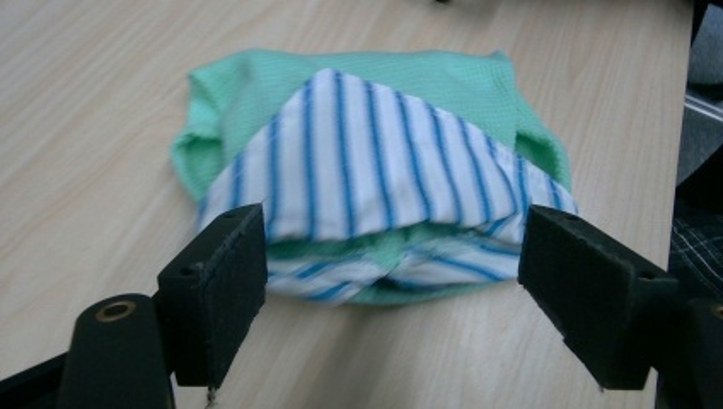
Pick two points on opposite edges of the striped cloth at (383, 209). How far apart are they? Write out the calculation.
Physical size: about 10.7 cm
Edges: (278, 114), (467, 284)
Apparent size = sqrt((467 - 278)^2 + (284 - 114)^2) = 254 px
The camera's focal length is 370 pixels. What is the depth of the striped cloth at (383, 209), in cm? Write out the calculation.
Depth = focal length * physical size / apparent size = 370 * 10.7 / 254 = 15.6 cm
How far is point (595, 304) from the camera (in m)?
0.074
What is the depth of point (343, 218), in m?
0.145
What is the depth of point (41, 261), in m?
0.151
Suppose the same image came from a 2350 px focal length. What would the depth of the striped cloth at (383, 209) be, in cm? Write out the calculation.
Depth = focal length * physical size / apparent size = 2350 * 10.7 / 254 = 99.0 cm
